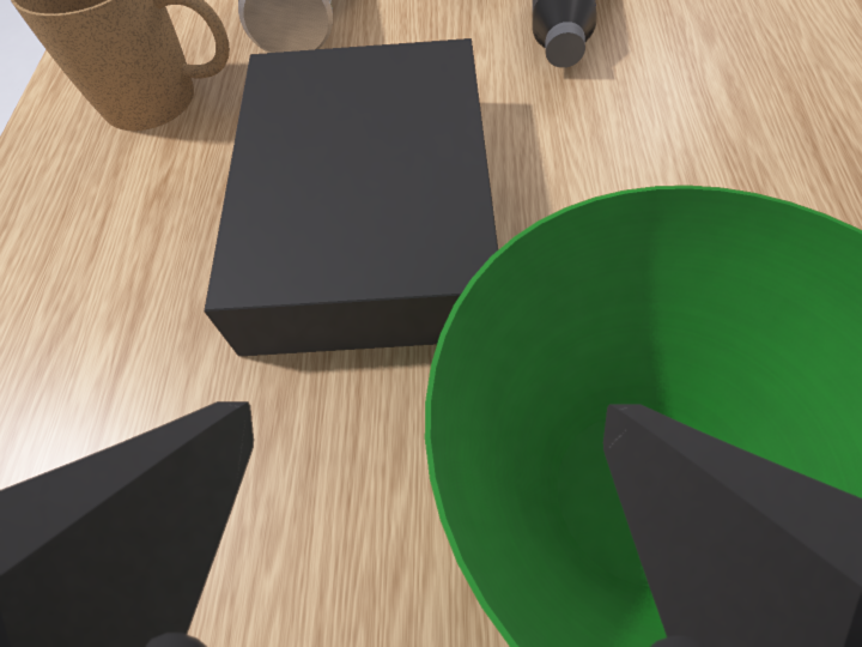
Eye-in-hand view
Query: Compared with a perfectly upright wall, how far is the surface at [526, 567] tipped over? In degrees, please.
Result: 29 degrees
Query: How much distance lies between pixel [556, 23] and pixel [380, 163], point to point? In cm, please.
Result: 20.4 cm
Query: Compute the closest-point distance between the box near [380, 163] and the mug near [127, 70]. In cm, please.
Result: 3.3 cm
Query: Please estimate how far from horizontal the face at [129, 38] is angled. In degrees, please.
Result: 88 degrees
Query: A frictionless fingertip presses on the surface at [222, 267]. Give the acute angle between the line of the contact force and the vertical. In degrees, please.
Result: 0 degrees
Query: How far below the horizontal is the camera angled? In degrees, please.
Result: 60 degrees
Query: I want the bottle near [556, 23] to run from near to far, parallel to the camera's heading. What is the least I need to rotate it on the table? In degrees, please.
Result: 10 degrees
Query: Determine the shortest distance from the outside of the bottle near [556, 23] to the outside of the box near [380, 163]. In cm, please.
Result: 6.3 cm
